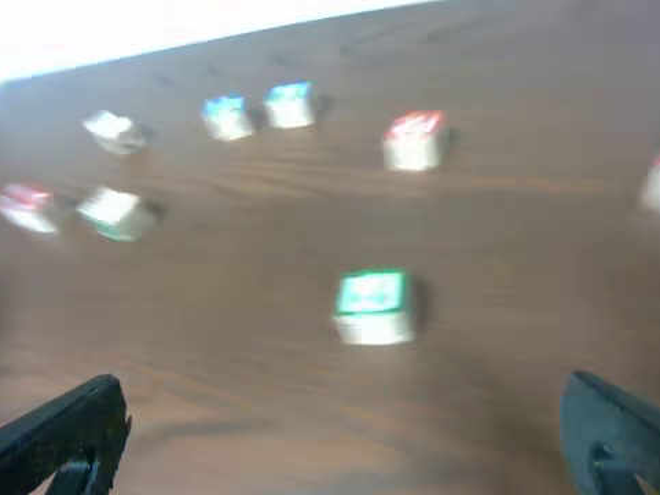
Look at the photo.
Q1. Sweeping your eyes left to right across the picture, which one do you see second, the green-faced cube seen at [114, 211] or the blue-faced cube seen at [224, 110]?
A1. the blue-faced cube

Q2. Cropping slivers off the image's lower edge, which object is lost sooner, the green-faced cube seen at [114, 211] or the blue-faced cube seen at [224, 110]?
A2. the green-faced cube

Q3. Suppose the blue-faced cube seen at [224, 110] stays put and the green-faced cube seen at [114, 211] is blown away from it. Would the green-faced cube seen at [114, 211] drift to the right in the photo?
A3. no

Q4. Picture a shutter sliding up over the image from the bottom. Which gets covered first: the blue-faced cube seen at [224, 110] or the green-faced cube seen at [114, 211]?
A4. the green-faced cube

